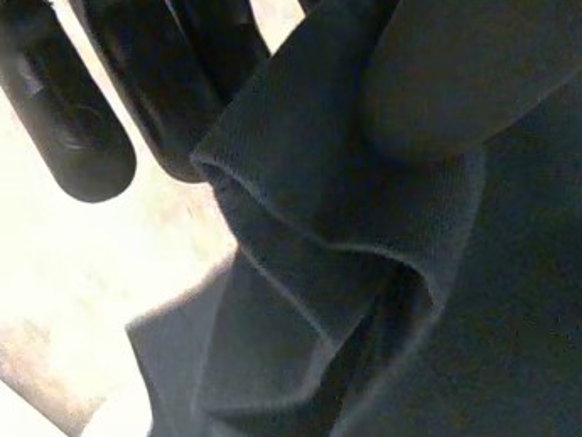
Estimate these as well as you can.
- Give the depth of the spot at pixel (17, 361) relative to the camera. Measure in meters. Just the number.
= 0.531
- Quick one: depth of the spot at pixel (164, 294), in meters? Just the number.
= 0.533
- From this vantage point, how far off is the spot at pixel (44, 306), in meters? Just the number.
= 0.523
